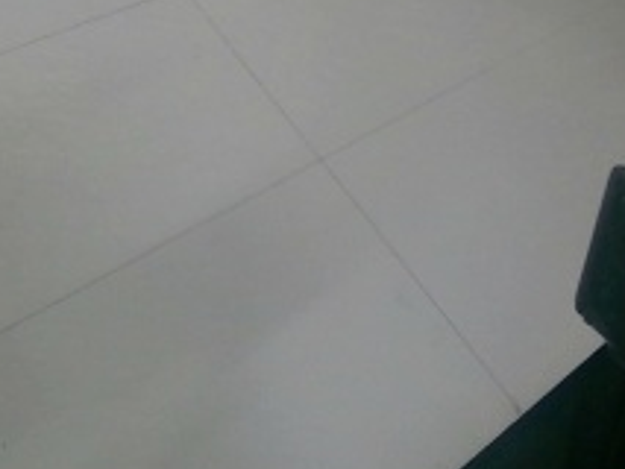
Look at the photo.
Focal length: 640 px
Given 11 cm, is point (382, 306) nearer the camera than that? No.
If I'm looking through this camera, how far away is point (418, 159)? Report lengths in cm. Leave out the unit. 24.8
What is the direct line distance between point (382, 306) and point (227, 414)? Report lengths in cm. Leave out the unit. 6.4
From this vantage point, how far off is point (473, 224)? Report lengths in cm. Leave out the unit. 24.2
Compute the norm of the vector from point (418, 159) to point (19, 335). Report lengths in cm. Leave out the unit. 15.5
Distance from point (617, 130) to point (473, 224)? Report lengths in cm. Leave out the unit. 8.9
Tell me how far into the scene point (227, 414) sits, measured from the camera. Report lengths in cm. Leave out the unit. 18.4
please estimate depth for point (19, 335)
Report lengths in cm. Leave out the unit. 17.6
